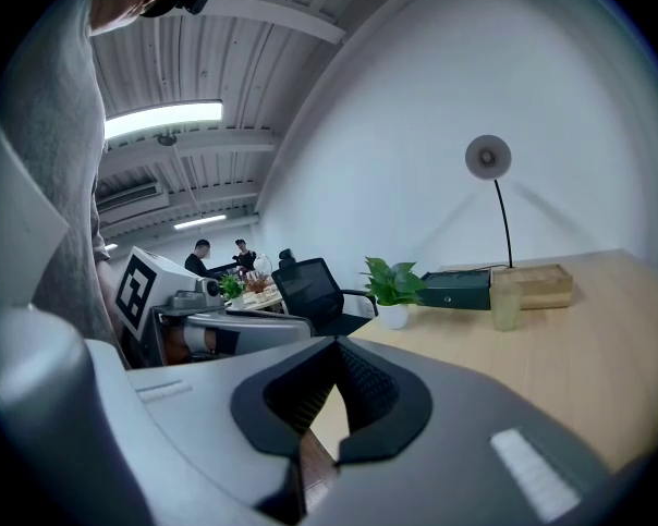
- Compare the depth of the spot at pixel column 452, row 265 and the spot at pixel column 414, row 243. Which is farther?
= spot at pixel column 414, row 243
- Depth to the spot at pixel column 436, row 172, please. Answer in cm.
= 73.9
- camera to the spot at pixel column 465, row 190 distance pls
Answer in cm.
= 64.4
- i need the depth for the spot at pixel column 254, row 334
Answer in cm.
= 10.6
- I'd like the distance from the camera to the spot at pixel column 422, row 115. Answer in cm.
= 66.0
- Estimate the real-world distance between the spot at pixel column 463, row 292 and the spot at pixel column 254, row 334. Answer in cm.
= 52.0
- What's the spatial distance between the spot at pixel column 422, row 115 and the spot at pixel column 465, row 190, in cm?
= 50.4
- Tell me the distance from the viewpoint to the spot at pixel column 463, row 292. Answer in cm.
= 38.6
